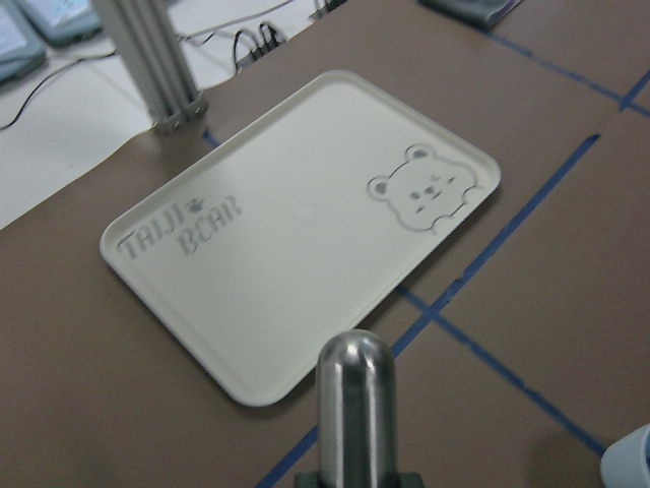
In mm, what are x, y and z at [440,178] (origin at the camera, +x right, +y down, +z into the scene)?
(130, -77, 534)

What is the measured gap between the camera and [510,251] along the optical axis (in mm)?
485

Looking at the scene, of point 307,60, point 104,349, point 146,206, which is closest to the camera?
point 104,349

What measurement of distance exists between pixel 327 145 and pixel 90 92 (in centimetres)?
46.4

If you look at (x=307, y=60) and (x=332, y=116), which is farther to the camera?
(x=307, y=60)

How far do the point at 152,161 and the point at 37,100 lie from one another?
36.7 centimetres

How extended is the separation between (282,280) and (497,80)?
38.6cm

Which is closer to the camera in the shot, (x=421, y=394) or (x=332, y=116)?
(x=421, y=394)

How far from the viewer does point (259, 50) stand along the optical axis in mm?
734

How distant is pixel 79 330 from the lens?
0.46 m

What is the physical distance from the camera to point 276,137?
1.882 feet

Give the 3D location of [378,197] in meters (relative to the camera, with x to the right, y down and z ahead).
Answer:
(0.059, -0.054, 0.525)

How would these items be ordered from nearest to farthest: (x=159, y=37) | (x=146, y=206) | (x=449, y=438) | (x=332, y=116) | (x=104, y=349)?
(x=449, y=438) < (x=104, y=349) < (x=159, y=37) < (x=146, y=206) < (x=332, y=116)

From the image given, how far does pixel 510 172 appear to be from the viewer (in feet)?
1.76

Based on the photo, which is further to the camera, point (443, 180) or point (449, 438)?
point (443, 180)

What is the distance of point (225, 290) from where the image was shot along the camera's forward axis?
0.47 metres

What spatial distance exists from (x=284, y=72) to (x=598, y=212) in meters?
0.42

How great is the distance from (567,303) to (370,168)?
0.818ft

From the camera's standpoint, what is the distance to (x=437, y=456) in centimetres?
39.3

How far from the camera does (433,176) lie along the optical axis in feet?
1.76

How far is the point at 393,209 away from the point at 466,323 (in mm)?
144

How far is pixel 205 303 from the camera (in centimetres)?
46.8

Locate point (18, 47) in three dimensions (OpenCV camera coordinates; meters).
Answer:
(-0.519, -0.338, 0.794)
